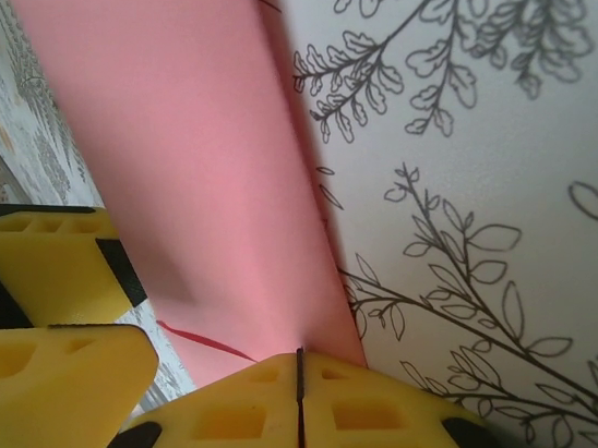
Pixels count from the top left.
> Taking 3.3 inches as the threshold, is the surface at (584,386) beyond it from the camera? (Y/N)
N
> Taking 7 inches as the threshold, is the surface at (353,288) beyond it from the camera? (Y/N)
N
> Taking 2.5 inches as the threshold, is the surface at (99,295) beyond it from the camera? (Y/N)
Y
